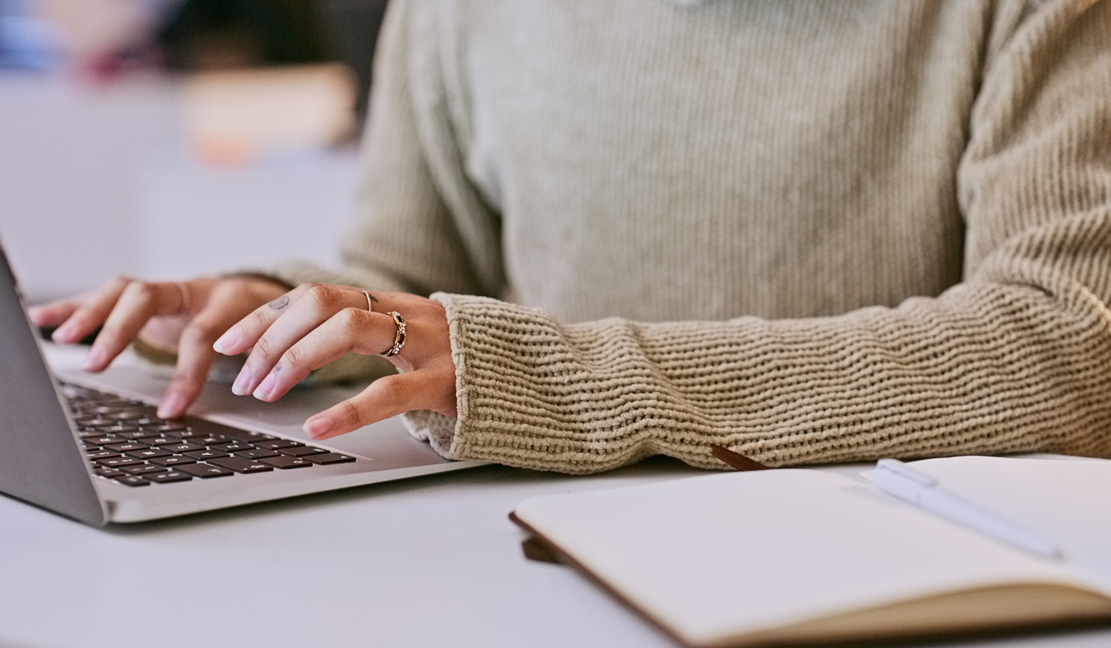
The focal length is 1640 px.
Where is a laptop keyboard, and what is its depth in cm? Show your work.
Position in the image: (175, 443)
Edge pixels: (78, 428), (351, 461)
Apparent span = sqrt((351 - 78)^2 + (461 - 428)^2) = 275 px
Physical span: about 16.7 cm
Distance from the camera = focal length * physical span / apparent span = 1640 * 16.7 / 275 = 99.6 cm
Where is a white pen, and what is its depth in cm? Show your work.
Position in the image: (954, 508)
Edge pixels: (874, 471), (1059, 557)
Apparent span = sqrt((1059 - 874)^2 + (557 - 471)^2) = 204 px
Physical span: about 10.7 cm
Distance from the camera = focal length * physical span / apparent span = 1640 * 10.7 / 204 = 86.0 cm
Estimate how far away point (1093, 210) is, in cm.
113.6
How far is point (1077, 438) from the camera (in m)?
1.089
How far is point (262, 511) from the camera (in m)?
0.918
